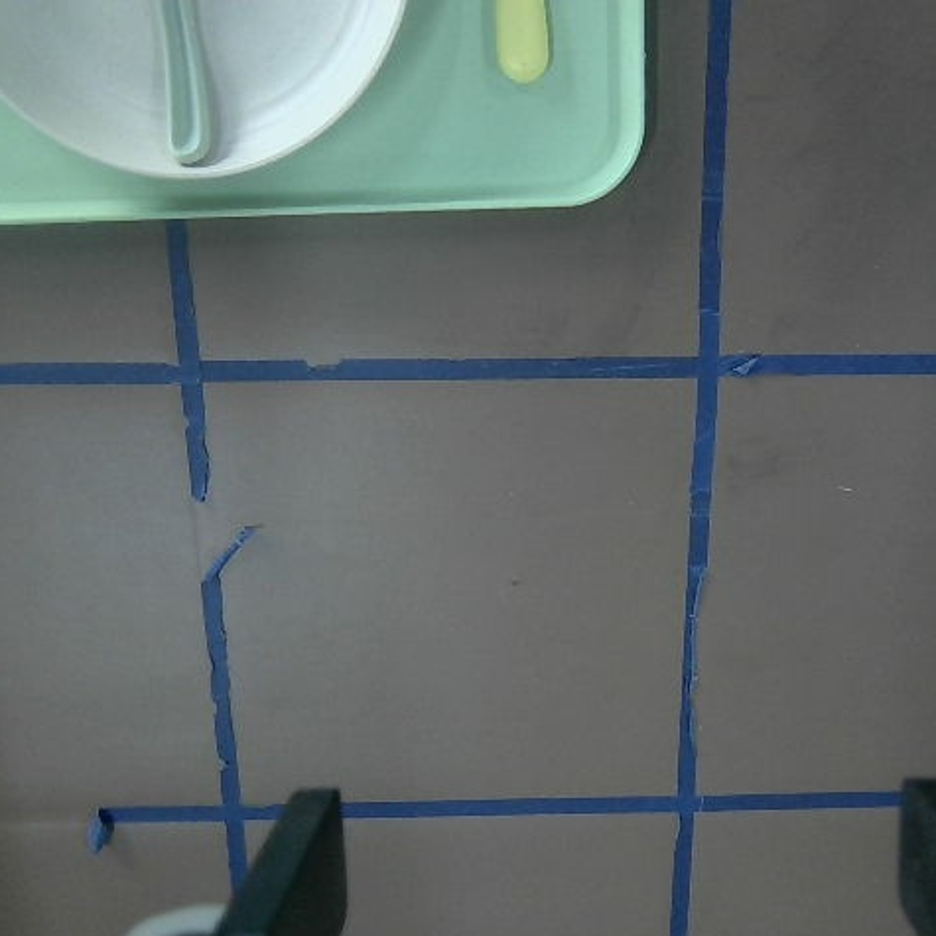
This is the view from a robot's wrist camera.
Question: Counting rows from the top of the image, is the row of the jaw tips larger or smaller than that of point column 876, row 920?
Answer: smaller

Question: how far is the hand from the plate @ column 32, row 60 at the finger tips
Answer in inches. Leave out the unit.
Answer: 15.8

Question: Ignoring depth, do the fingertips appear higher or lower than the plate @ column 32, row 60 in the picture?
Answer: lower

